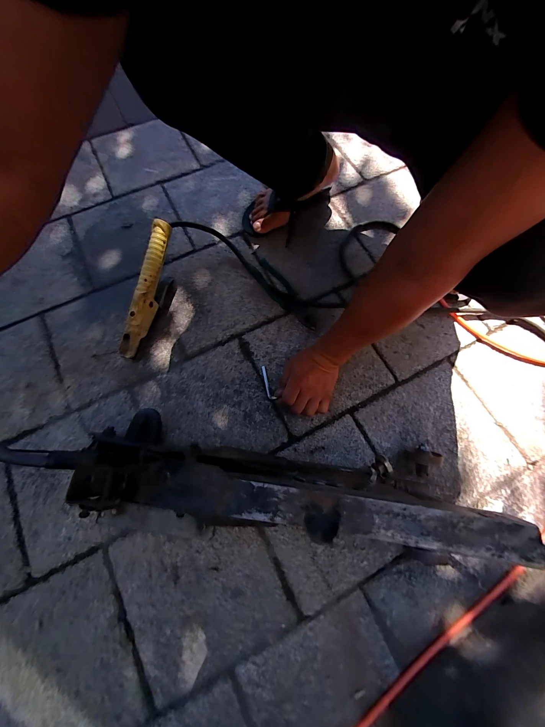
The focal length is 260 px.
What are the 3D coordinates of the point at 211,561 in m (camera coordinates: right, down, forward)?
(-0.105, 0.339, 0.439)

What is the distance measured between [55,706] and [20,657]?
0.292 feet

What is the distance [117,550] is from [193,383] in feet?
1.027

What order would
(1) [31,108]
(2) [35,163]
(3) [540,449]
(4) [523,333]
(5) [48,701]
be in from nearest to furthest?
(1) [31,108], (2) [35,163], (5) [48,701], (3) [540,449], (4) [523,333]

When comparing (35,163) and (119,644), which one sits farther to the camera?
(119,644)

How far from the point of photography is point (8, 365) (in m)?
0.539

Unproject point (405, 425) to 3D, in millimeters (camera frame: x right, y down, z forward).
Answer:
(263, 122, 507)

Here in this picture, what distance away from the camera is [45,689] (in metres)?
0.389

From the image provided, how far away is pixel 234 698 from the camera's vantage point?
38.5cm

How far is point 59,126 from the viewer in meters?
0.244

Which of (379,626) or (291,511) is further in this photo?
(379,626)

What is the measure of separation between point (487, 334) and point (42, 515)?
3.127 ft

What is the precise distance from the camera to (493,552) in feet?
0.832

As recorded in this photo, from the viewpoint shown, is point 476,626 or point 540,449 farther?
point 540,449

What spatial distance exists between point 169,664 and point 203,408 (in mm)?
395

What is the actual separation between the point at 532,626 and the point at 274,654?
1.278 ft

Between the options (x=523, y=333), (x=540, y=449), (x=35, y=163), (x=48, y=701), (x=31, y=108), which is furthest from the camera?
(x=523, y=333)

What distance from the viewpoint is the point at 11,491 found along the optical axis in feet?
1.540

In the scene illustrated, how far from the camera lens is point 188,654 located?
402mm

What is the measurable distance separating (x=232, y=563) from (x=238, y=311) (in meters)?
0.484

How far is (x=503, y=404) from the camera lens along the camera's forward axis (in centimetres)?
51.9

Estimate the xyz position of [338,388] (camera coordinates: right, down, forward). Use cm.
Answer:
(13.7, 5.1, 53.1)

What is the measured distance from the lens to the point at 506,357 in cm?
54.8
